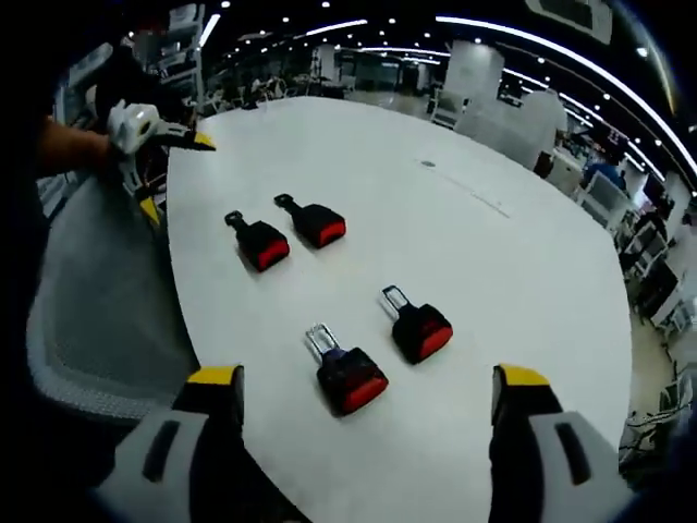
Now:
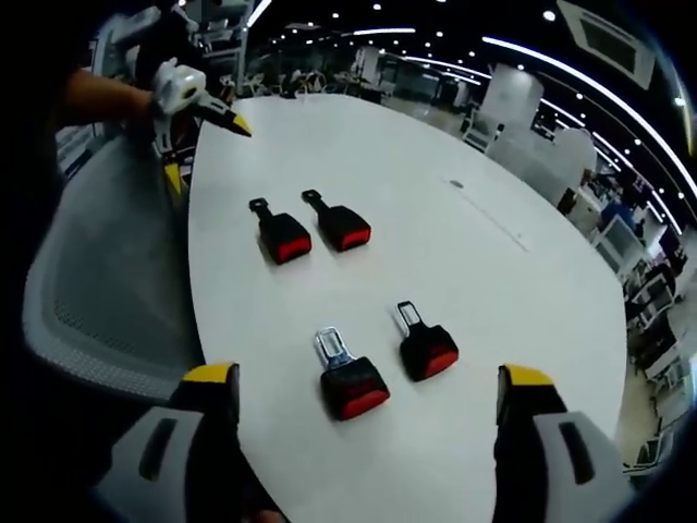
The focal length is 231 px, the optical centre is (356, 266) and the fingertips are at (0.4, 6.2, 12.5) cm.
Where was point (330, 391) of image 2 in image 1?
[328, 386]
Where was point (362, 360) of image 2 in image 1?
[355, 351]
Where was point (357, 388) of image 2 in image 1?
[355, 379]
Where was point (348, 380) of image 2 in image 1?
[345, 373]
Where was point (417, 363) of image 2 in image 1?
[411, 345]
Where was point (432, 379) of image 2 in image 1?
[430, 359]
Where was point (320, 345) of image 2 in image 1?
[312, 343]
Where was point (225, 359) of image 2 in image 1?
[227, 363]
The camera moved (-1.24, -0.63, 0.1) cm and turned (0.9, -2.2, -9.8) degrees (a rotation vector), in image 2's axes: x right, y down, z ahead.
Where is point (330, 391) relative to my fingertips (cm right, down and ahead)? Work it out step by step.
Same point in image 1: (328, 386)
Lens distortion: too large to triangulate
Estimated depth ≈ 17.2 cm
Right of the camera ≈ -2.1 cm
Down from the camera ≈ 10.4 cm
From the fingertips = (right, down, depth) - fingertips = (-2.1, 10.4, 17.2) - (0.4, 6.2, 12.5) = (-2.5, 4.2, 4.7) cm
Would closing now pinch that exact spot? no
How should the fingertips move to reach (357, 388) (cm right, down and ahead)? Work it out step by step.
Same point in image 1: (355, 379)
Lens distortion: too large to triangulate
Estimated depth ≈ 17.0 cm
Right of the camera ≈ 0.1 cm
Down from the camera ≈ 9.9 cm
From the fingertips = (right, down, depth) - fingertips = (0.1, 9.9, 17.0) - (0.4, 6.2, 12.5) = (-0.3, 3.7, 4.5) cm
Would closing now pinch that exact spot? no
